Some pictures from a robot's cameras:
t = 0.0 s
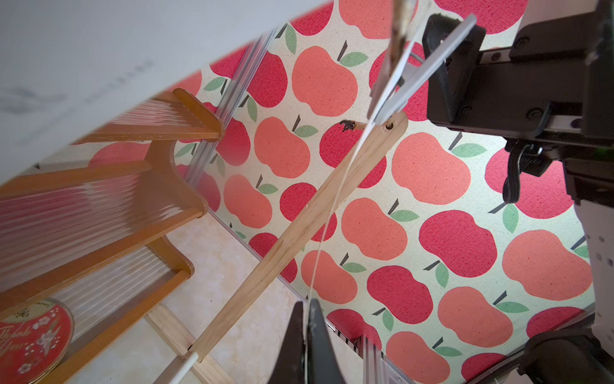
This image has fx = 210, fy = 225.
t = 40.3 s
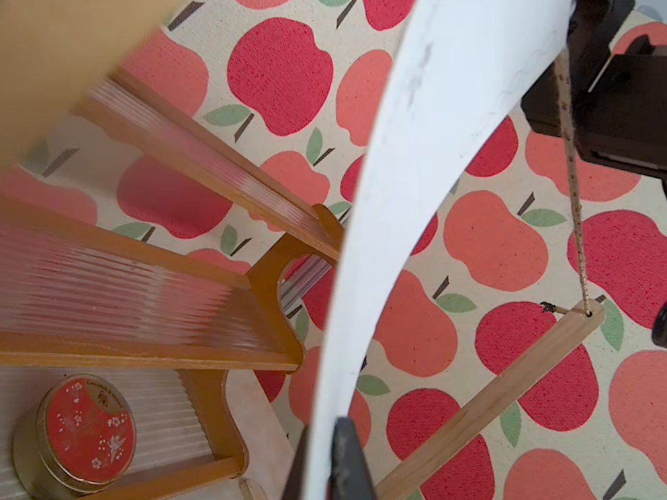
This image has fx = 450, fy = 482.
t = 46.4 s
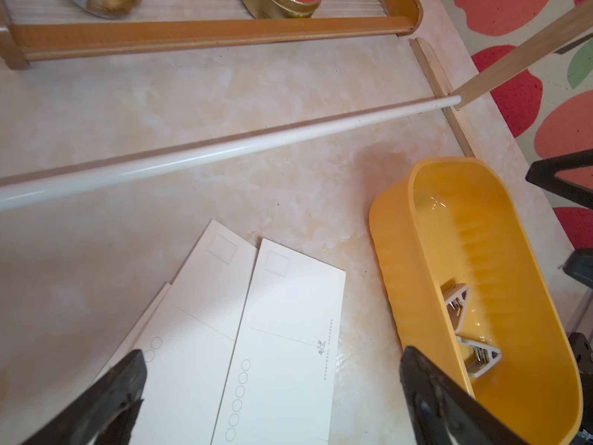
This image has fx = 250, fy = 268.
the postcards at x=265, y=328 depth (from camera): 20.4 centimetres
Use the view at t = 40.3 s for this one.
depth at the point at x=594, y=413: 69.7 centimetres
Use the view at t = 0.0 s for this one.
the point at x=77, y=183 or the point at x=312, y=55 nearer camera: the point at x=77, y=183
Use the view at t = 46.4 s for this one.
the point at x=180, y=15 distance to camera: 23.5 centimetres
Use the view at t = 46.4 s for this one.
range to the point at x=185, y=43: 20.6 centimetres
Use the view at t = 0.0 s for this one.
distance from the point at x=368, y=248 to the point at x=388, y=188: 17.0 centimetres
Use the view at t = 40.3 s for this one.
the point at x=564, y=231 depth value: 76.6 centimetres
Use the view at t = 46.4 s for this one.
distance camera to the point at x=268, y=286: 21.3 centimetres
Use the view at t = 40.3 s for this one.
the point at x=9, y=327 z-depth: 28.2 centimetres
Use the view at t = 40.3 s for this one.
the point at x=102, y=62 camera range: 4.4 centimetres
